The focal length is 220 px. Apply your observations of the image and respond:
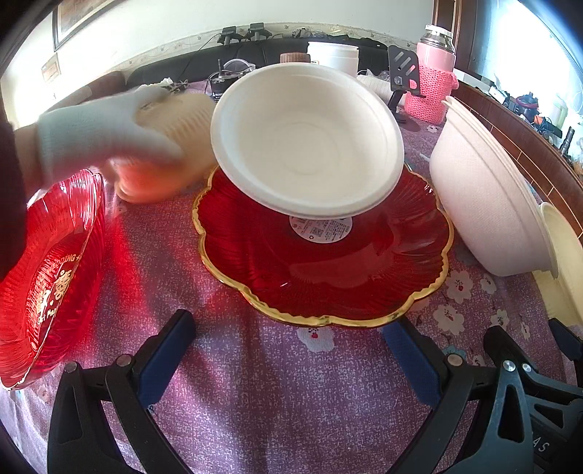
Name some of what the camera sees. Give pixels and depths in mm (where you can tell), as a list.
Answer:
- small white bowl (306,146): 145 mm
- cream ribbed bowl (189,139)
- big white bowl (488,197)
- gold-rimmed red plate (284,262): 130 mm
- purple floral tablecloth (262,383): 91 mm

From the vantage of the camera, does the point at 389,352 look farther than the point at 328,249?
No

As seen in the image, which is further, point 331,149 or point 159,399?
point 331,149

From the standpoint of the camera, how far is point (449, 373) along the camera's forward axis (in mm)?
54

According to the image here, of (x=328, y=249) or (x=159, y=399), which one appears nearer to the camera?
(x=159, y=399)

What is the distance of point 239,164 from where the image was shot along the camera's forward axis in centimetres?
12.2

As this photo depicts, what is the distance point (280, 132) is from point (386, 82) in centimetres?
42.8

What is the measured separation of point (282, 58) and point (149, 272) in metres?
0.239

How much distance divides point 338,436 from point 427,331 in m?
0.074

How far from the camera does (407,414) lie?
3.03 inches

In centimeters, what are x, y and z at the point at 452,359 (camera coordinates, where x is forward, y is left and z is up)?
(6.0, -6.1, -4.3)

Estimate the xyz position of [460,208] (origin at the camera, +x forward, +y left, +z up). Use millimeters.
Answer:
(103, -101, 23)

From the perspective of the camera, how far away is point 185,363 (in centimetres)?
9.4

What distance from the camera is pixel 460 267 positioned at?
12.6 centimetres

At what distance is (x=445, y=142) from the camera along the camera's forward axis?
0.109m

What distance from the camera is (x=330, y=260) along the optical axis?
0.132 m

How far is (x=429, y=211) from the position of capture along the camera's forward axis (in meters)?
0.130

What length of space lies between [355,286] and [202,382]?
3.79 inches
